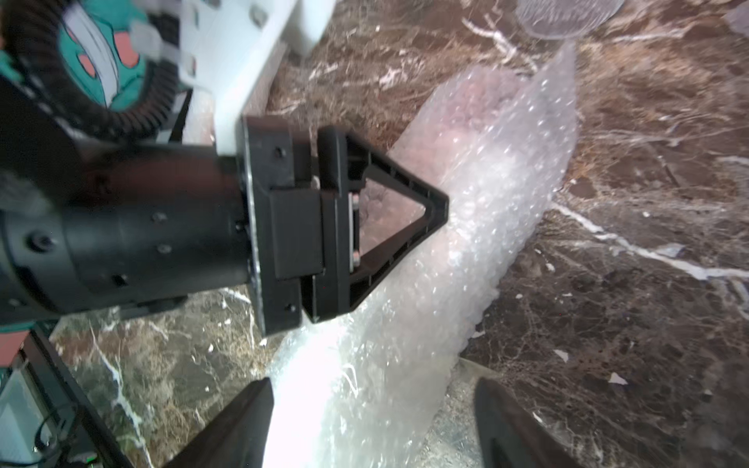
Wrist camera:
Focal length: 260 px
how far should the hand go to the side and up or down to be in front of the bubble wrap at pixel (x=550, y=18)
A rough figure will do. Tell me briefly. 17 centimeters right and 15 centimeters up in the gripper frame.
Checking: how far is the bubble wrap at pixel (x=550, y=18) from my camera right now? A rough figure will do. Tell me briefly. 25 centimeters or so.
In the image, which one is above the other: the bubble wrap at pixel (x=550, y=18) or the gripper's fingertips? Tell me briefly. The bubble wrap at pixel (x=550, y=18) appears above the gripper's fingertips in the image.
